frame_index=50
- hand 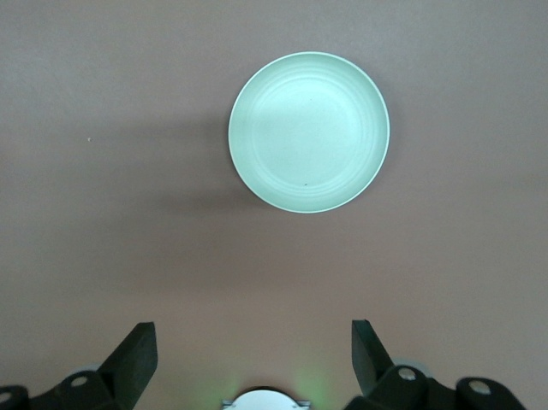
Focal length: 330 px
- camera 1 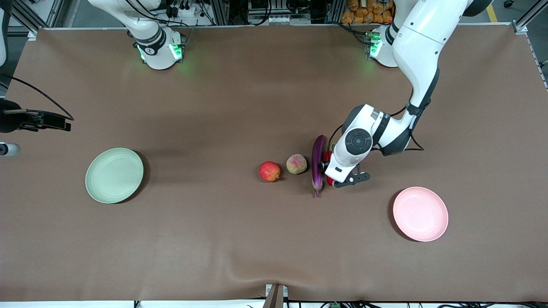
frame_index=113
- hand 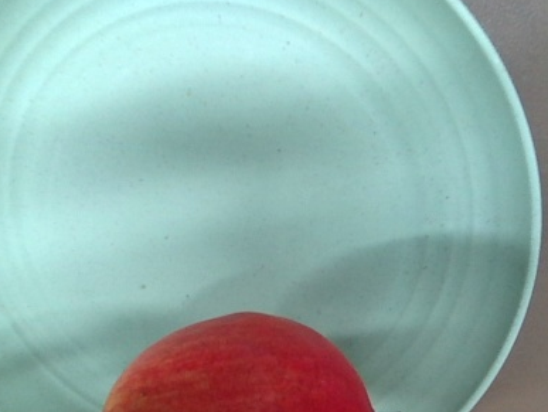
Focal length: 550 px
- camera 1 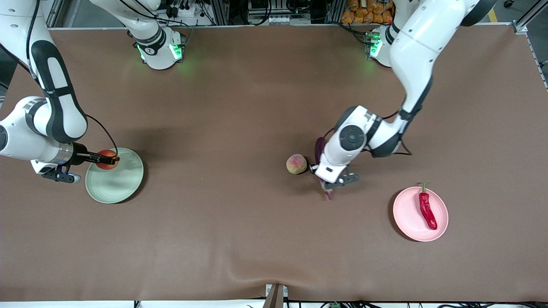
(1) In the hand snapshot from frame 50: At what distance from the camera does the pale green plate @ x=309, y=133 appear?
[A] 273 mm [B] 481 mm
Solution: B
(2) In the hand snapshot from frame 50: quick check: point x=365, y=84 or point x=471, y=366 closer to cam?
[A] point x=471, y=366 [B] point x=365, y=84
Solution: B
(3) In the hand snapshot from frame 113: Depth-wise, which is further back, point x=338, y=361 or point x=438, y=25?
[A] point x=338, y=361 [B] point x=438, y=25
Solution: B
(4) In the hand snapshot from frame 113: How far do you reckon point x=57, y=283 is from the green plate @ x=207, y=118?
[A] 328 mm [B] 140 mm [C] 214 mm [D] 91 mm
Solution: D
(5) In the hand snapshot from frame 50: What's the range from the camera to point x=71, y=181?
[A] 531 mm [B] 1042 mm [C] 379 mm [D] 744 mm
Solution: A
